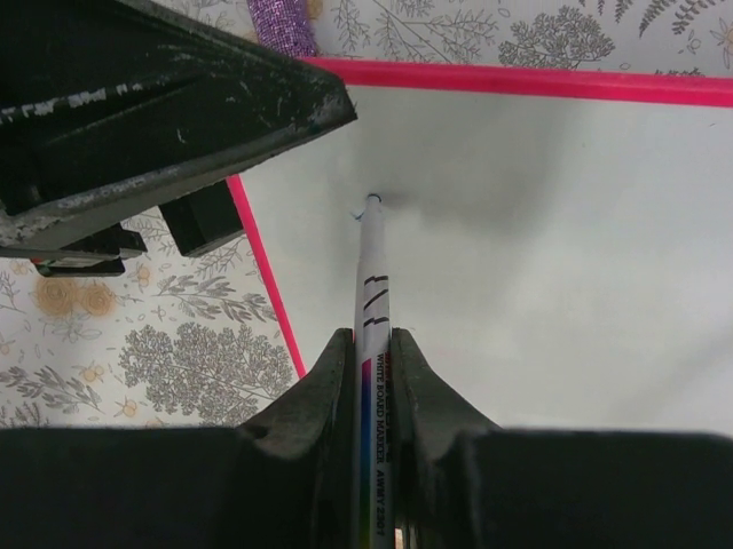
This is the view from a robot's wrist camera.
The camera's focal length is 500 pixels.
farther target (point 323,418, point 215,337): point 215,337
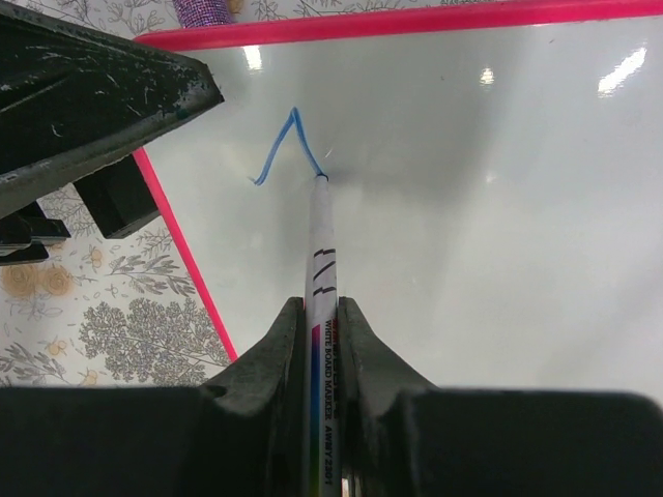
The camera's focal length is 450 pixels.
farther target (point 498,223, point 557,53): point 498,223
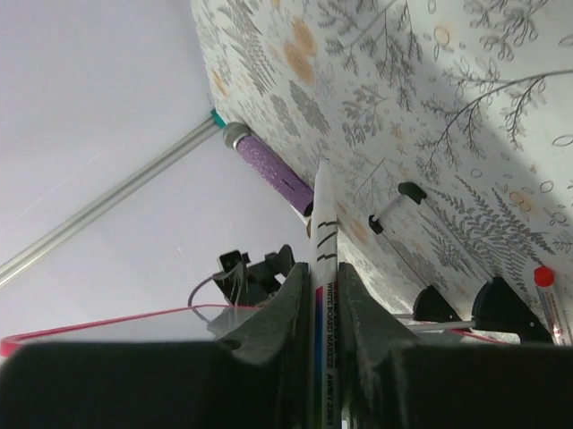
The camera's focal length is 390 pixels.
farther target (point 384,288, point 117,250): point 117,250
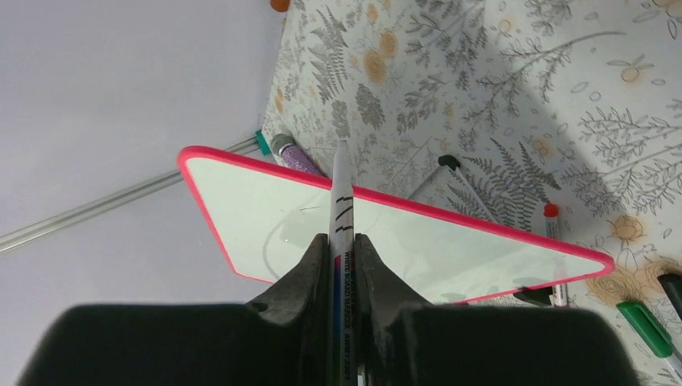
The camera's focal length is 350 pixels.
farther target (point 482,51, point 133,202): point 133,202
